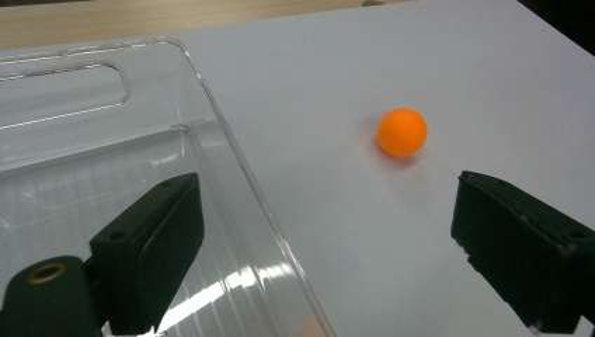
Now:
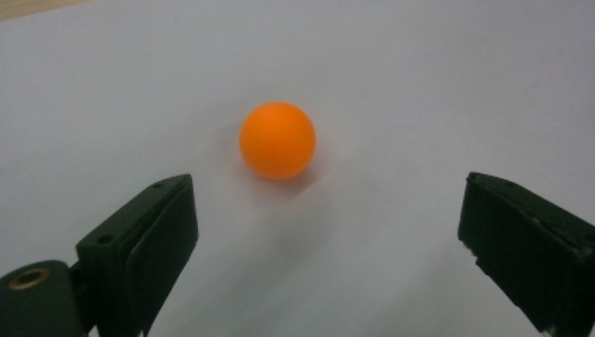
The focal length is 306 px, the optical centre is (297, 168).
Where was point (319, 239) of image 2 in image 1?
[418, 197]
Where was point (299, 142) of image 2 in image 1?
[417, 135]
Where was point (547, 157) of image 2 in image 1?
[561, 173]
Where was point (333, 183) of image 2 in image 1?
[424, 166]
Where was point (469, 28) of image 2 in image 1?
[510, 77]
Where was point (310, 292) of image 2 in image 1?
[416, 226]
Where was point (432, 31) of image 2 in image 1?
[485, 76]
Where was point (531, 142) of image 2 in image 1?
[551, 162]
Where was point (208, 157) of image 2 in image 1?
[346, 138]
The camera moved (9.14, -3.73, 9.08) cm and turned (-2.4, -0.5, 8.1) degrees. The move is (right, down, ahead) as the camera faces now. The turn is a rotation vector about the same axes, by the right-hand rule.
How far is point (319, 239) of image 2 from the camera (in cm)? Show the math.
Match in image 1: (418, 197)
Lens distortion: small
Without the rotation = (418, 197) rotated by (2.4, 0.5, -8.1) degrees = (423, 167)
Shift in x = 423 - 319 = 104 px
Pixels from centre = 423 - 297 = 126 px
Depth = (focal length * move right - pixels from centre * move ahead) / shift = (306 * 9.14 - 126 * 9.08) / 104 = (2796.84 - 1144.08) / 104 = 1652.76 / 104 = 15.9 cm
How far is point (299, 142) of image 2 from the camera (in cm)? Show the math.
Match in image 1: (417, 135)
Lens distortion: small
Without the rotation = (417, 135) rotated by (2.4, 0.5, -8.1) degrees = (414, 105)
Shift in x = 414 - 299 = 115 px
Pixels from centre = 414 - 297 = 117 px
Depth = (focal length * move right - pixels from centre * move ahead) / shift = (306 * 9.14 - 117 * 9.08) / 115 = (2796.84 - 1062.36) / 115 = 1734.48 / 115 = 15.1 cm
